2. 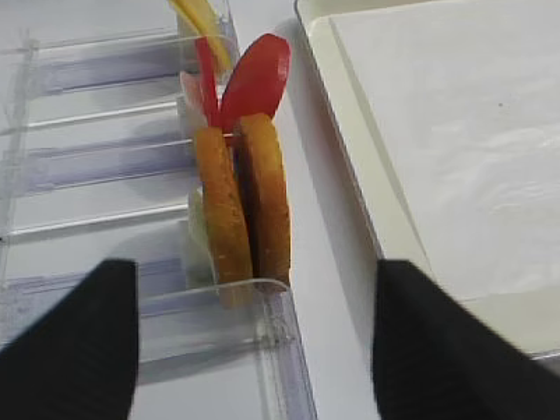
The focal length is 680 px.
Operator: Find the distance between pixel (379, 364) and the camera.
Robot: 11.8 centimetres, roughly.
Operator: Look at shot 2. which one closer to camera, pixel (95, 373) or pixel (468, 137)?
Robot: Pixel (95, 373).
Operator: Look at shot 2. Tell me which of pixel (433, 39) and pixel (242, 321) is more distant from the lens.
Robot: It's pixel (433, 39).
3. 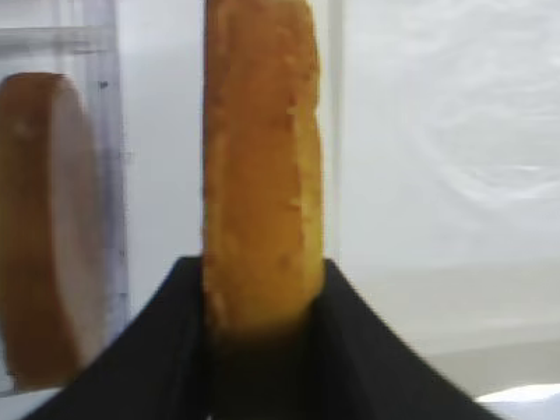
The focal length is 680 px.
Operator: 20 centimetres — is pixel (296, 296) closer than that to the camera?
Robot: yes
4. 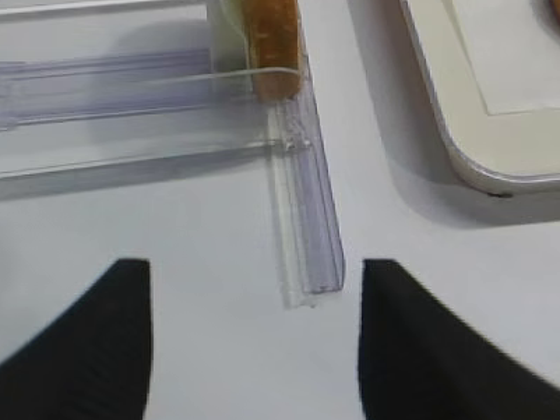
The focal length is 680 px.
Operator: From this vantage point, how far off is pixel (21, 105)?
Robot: Looks like 34.4 centimetres.
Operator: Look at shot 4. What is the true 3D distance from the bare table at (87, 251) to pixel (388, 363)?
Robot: Roughly 22.8 centimetres in a straight line.
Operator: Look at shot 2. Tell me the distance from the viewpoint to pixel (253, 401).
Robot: It's 36.9 centimetres away.
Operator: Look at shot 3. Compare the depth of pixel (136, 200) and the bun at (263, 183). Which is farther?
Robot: Pixel (136, 200), by depth.
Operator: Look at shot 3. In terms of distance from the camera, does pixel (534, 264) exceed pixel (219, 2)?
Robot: yes
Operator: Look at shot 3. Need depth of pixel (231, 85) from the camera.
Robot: I'd say 10.1 centimetres.
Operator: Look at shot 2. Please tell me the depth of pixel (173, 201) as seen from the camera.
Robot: Looks like 46.3 centimetres.
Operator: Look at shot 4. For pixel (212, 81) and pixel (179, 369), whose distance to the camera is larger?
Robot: Pixel (212, 81) is farther.
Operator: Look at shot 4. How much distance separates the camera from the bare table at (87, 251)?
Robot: It's roughly 30.6 centimetres from the lens.
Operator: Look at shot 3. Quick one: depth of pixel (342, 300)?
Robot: Roughly 10.1 centimetres from the viewpoint.
